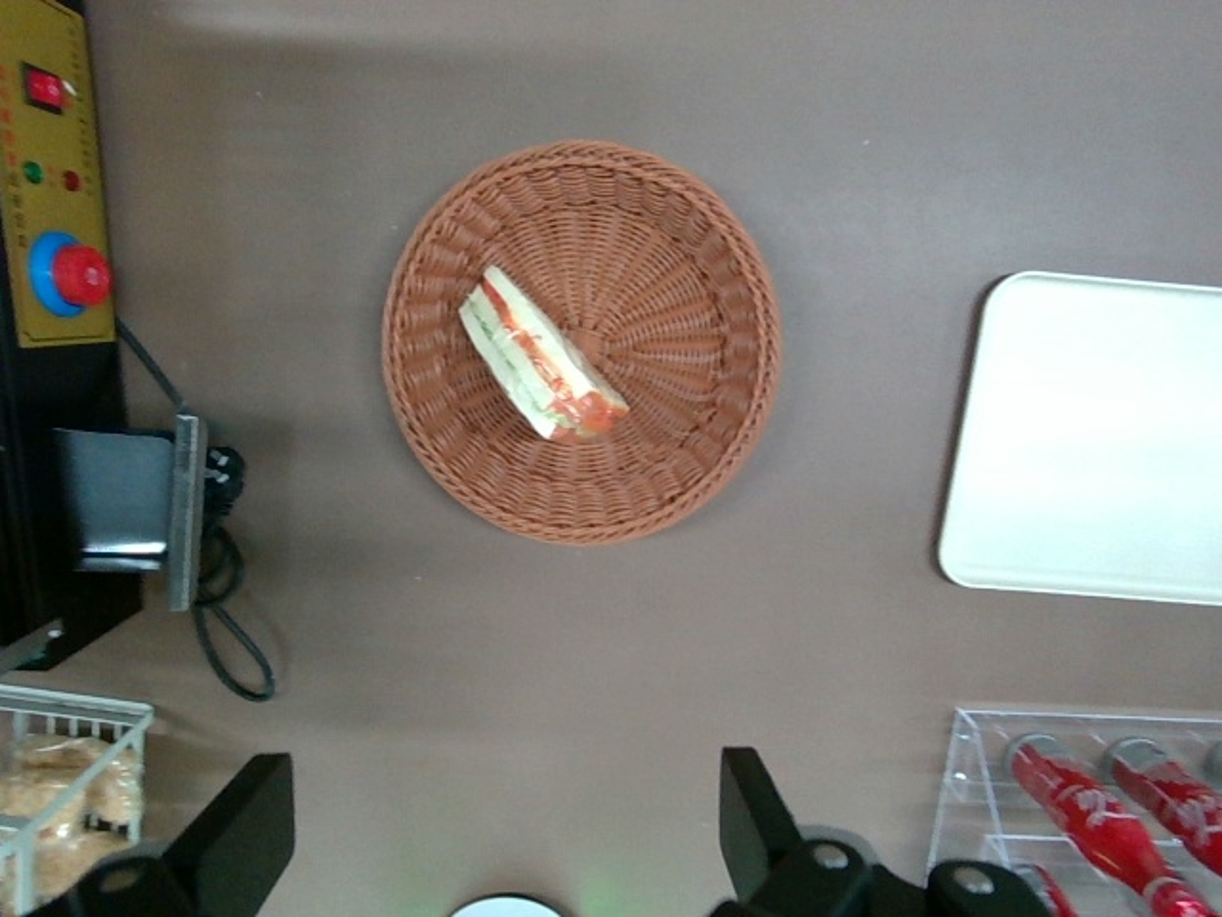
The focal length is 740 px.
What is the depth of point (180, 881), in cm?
10.3
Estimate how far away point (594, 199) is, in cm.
55.5
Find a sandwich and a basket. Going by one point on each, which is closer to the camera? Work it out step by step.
Sandwich: pixel (545, 360), depth ≈ 49.9 cm
Basket: pixel (678, 256), depth ≈ 56.9 cm
Compare the depths: 49.9 < 56.9
Closer to the camera: sandwich
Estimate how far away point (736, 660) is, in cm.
66.4
